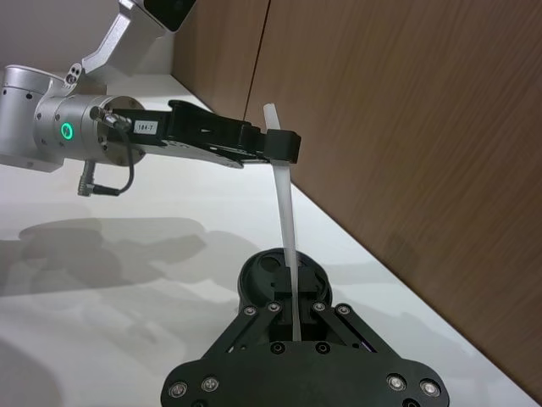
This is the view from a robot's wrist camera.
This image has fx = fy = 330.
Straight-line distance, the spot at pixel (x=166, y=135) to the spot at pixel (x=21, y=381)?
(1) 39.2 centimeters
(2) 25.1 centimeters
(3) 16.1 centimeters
(2)

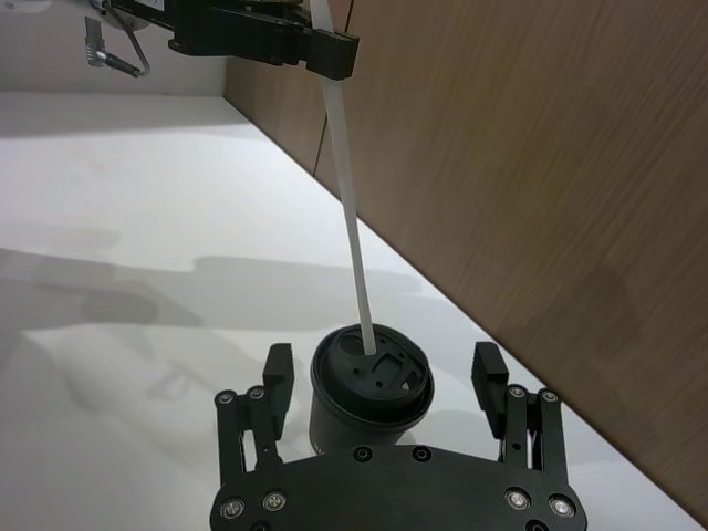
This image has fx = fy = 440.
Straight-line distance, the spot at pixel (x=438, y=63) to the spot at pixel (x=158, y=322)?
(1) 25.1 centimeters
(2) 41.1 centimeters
(2)

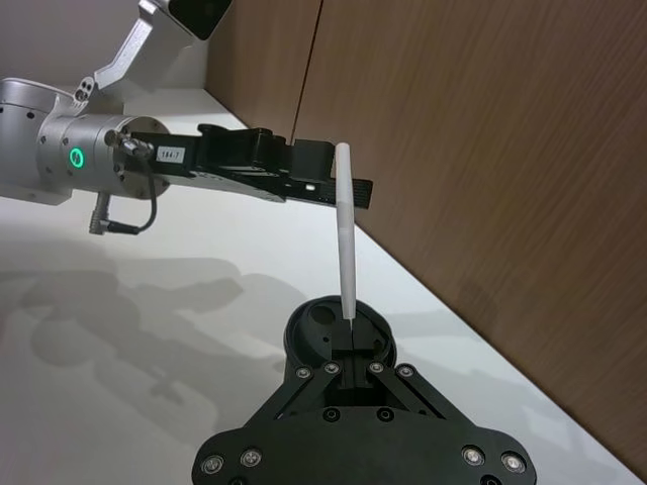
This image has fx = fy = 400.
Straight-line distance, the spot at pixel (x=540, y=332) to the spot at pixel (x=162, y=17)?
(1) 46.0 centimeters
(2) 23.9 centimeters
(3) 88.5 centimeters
(1)

